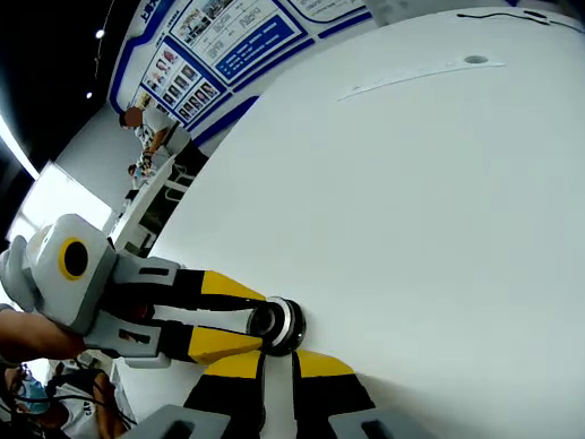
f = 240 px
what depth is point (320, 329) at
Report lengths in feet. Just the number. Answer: 0.5
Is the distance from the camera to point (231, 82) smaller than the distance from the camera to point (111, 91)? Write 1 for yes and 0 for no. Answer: 1
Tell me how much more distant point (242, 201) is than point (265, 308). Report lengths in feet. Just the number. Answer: 0.6
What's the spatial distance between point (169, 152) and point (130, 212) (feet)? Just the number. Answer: 2.2
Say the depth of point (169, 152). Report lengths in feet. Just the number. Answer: 6.7
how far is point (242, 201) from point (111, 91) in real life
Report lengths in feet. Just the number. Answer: 14.0
